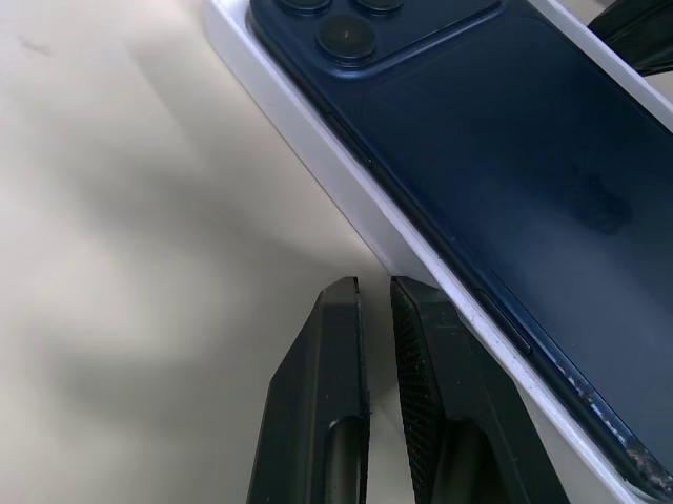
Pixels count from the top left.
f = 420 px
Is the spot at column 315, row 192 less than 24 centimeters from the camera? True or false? true
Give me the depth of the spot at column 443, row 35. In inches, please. Around 4.2 inches.
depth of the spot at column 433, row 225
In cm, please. 8.7 centimeters or so.
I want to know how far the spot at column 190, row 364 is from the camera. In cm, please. The depth is 8.9 centimeters.
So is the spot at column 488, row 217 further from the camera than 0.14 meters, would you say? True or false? false
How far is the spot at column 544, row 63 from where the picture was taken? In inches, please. That's 4.3 inches.
